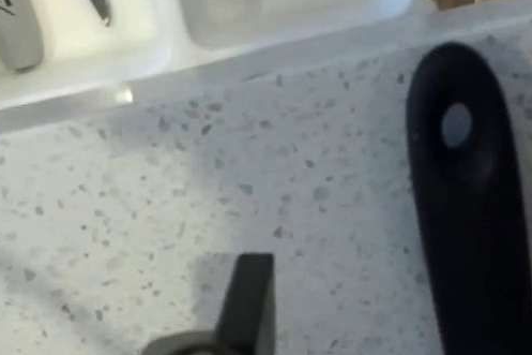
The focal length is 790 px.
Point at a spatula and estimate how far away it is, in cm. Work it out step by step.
Location: (481, 269)
Endpoints: (423, 255), (528, 239)
Size in the image = √((528 − 423)² + (255 − 239)²) = 106 px
True size ≈ 2.7 cm
Depth = focal length × true size ÷ size in the image = 790 × 2.7 ÷ 106 = 20.1 cm
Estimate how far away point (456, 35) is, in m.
0.200
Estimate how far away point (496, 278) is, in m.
0.201
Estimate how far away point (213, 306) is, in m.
0.221
